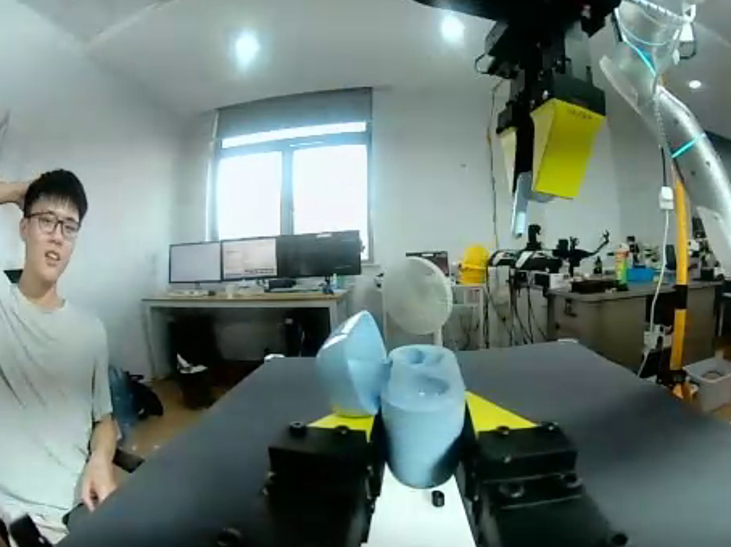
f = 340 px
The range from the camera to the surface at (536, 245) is 1.9 m.
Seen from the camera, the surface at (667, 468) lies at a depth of 0.2 m.
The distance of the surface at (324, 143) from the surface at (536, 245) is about 2.1 m.
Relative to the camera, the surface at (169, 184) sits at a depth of 2.7 m.
